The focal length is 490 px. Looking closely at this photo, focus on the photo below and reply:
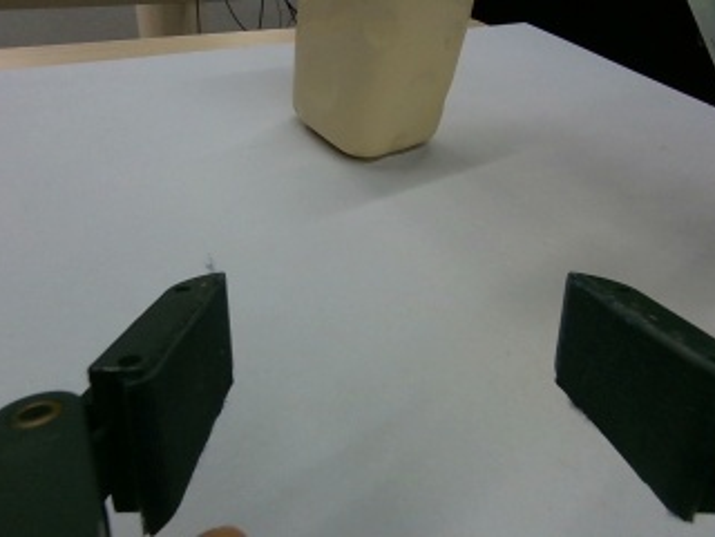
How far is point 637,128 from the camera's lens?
43.0 cm

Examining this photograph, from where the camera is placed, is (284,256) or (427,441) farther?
(284,256)

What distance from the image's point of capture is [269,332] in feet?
0.670

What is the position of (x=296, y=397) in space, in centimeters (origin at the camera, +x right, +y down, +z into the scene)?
(-2.3, 4.9, 18.4)

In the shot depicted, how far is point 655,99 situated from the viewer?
19.41 inches

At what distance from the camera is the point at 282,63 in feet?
1.377

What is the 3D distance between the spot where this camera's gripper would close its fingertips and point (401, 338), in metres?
0.102

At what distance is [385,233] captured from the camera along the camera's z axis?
0.870ft

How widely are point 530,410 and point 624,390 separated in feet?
0.393

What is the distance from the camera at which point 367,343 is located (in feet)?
0.682

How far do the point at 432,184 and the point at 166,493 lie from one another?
26.7cm

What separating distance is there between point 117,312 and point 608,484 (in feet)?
0.663

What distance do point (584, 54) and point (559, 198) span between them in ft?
1.176

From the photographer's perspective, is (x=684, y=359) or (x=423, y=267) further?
(x=423, y=267)

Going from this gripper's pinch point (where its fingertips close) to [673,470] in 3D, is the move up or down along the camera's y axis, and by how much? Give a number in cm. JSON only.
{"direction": "down", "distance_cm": 2.4}

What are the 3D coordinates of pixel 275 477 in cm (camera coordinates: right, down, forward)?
(-2.7, 6.9, 16.0)

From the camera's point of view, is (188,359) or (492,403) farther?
(492,403)

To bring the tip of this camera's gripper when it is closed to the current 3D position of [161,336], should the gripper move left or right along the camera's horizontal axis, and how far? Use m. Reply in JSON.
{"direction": "left", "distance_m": 0.038}

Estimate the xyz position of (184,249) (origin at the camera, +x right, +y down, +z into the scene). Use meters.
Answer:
(-0.084, -0.009, 0.233)

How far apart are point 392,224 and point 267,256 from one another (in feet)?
0.243

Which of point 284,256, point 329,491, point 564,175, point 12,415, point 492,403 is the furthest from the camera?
point 564,175

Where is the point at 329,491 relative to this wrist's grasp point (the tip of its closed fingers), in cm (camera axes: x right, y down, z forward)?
(-1.8, 6.6, 4.6)

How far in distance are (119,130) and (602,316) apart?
0.305 m

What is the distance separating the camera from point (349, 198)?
0.285 m

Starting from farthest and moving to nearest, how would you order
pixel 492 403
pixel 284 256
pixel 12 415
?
pixel 284 256 → pixel 492 403 → pixel 12 415

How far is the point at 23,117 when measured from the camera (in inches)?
11.72

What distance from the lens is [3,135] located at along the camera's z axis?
28.1 centimetres
